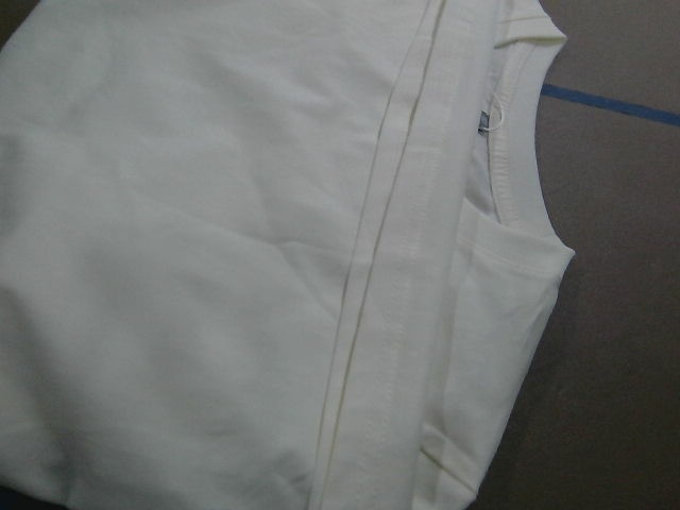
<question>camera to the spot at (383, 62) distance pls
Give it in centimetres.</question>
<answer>31.1 cm</answer>
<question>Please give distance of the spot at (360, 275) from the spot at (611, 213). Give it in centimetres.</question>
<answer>15.2 cm</answer>
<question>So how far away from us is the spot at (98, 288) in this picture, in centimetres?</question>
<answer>21.2 cm</answer>
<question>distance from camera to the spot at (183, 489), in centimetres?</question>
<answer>19.0 cm</answer>
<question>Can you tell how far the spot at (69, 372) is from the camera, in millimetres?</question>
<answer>195 mm</answer>
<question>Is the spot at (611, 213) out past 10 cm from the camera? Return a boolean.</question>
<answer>True</answer>
